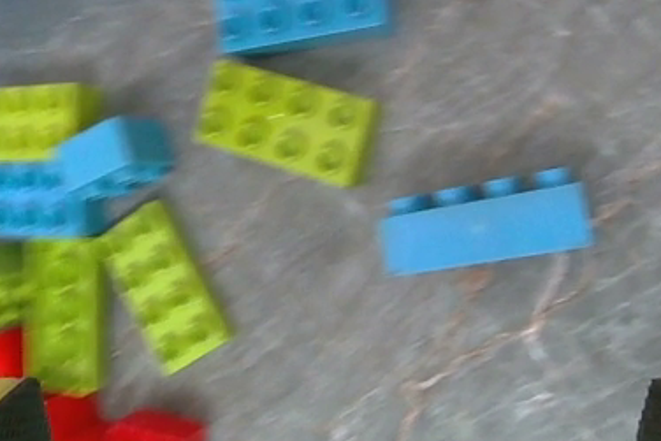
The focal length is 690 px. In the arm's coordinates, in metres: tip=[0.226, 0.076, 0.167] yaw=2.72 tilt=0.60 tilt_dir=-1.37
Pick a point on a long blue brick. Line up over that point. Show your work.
Long blue brick: pixel (486, 220)
Spot straight below the gripper: (508, 264)
Gap right in the picture ~ -0.002 m
Gap up in the picture ~ 0.017 m
Picture right, in the arm's axes = (cos(yaw), sin(yaw)) = (cos(2.72), sin(2.72)) = (-0.912, 0.409)
Picture up, in the arm's axes = (-sin(yaw), cos(yaw)) = (-0.409, -0.912)
Move = gap right * picture right + gap up * picture up = -0.002 * (-0.912, 0.409) + 0.017 * (-0.409, -0.912) = (-0.005, -0.016) m
Target = tip + move = (0.226, 0.076) + (-0.005, -0.016) = (0.221, 0.060) m
Distance to move = sqrt((-0.005)**2 + (-0.016)**2) = 0.017 m
Already lined up (within 0.02 m)? 0.017 < 0.02, so yes
